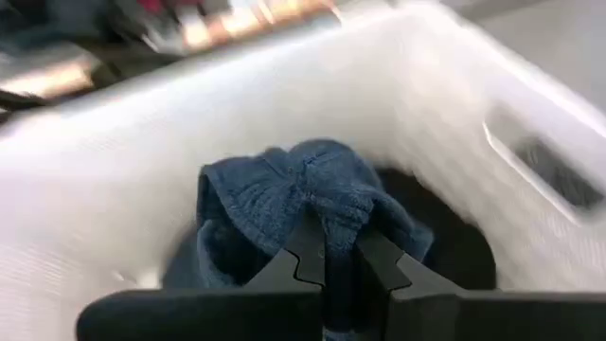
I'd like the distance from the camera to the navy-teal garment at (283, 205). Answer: 4.0in
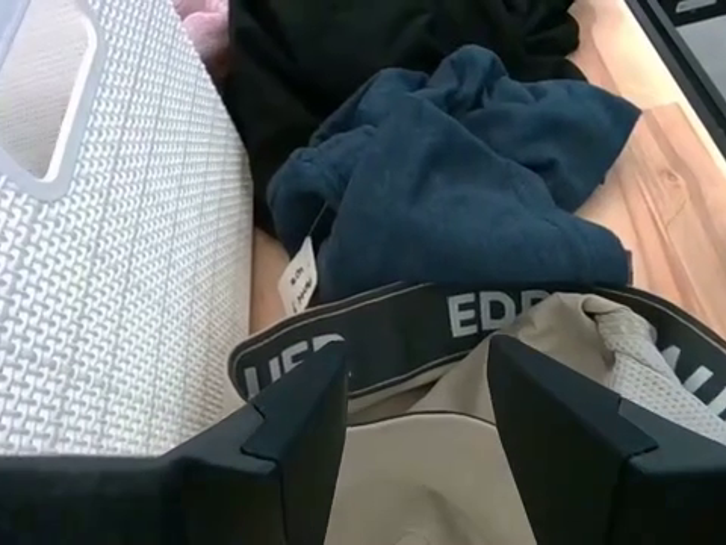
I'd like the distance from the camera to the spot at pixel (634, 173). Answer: 11.9in
